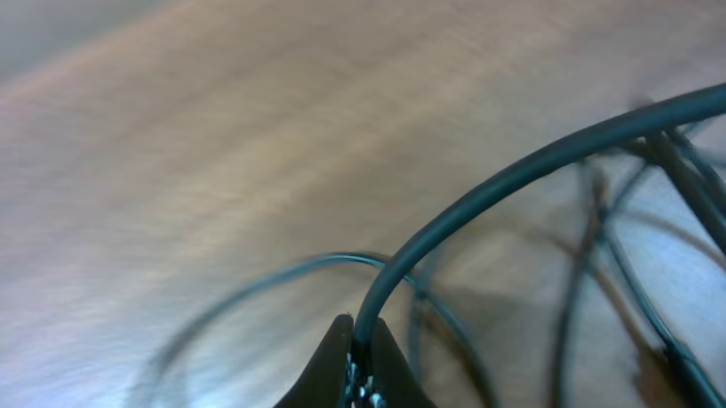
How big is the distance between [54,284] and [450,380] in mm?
176

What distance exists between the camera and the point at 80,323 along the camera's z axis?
156 millimetres

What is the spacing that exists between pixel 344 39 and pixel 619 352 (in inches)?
7.64

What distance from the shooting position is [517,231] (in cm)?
15.1

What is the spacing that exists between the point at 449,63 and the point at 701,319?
0.151 metres

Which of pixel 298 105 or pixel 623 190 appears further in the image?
pixel 298 105

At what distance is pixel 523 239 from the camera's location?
0.150 metres

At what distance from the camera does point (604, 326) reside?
0.437 feet

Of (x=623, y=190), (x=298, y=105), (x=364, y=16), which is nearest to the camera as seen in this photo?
(x=623, y=190)

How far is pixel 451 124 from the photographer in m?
0.176

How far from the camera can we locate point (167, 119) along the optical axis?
0.649 ft

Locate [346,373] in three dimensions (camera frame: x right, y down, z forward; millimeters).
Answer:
(-3, 31, 67)

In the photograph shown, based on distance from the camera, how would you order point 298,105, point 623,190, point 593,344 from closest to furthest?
1. point 593,344
2. point 623,190
3. point 298,105

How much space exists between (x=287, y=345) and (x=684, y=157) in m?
0.181

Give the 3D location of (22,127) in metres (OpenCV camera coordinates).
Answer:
(-0.193, -0.044, 0.207)

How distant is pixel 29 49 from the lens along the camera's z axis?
0.233 meters

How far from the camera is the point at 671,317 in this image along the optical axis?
132 mm

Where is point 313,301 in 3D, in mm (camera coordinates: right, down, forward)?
(-20, 39, 149)

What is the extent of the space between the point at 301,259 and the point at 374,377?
0.098 meters

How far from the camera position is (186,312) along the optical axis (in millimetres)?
153

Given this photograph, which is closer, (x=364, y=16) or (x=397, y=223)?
(x=397, y=223)

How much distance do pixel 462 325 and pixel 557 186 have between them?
0.072 meters

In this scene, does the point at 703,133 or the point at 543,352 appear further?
the point at 703,133
